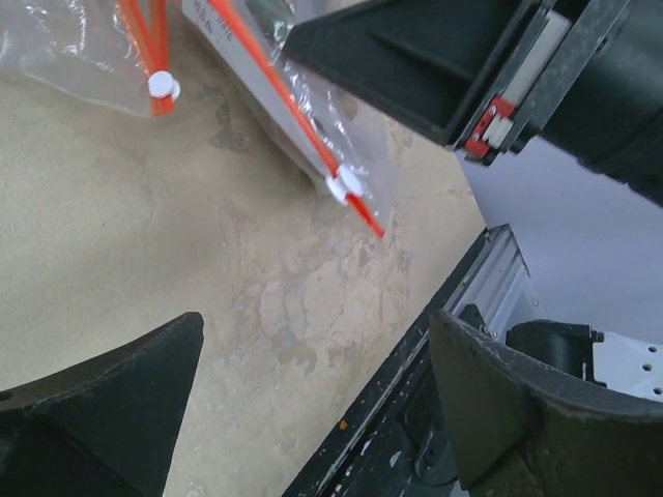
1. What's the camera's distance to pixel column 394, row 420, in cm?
Looks like 38.3 centimetres.
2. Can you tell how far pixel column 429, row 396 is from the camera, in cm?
It's roughly 41.7 centimetres from the lens.
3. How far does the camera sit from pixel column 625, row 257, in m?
0.571 metres, roughly.
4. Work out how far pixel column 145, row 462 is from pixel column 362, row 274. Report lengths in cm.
Best guess: 30.8 centimetres.
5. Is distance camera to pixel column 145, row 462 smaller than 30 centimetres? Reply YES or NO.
YES
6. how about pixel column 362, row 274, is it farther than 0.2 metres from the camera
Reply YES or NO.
YES
